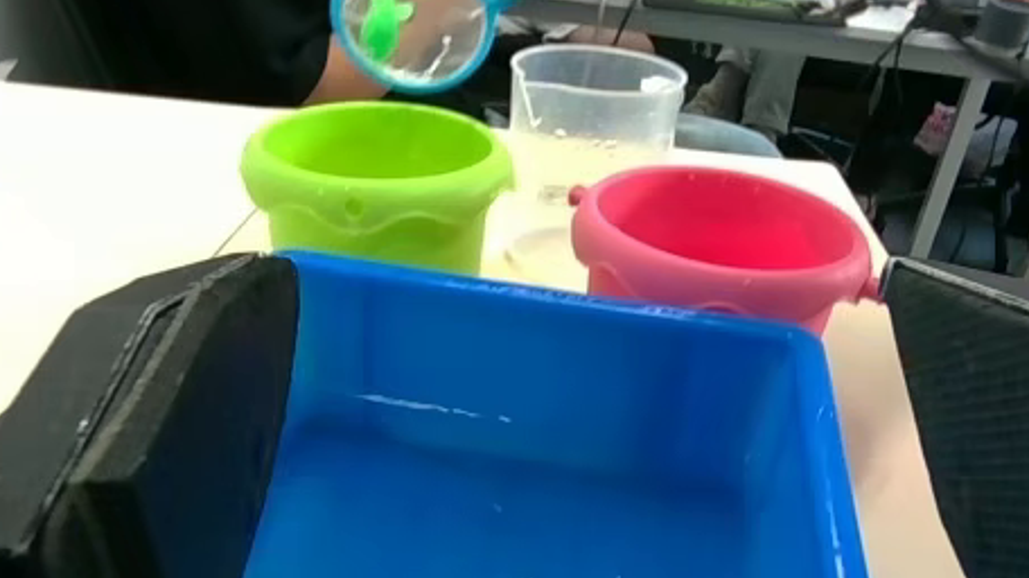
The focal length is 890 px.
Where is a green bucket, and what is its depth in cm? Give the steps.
Position in the image: (420, 202)
Opposite edges: (242, 163), (495, 196)
Span in the image = √((495 - 242)² + (196 - 163)²) = 255 px
Physical span ≈ 10.3 cm
Depth = focal length · physical span / span in the image = 890 · 10.3 / 255 = 35.9 cm
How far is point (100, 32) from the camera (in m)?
0.862
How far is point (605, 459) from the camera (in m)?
0.318
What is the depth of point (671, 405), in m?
0.303
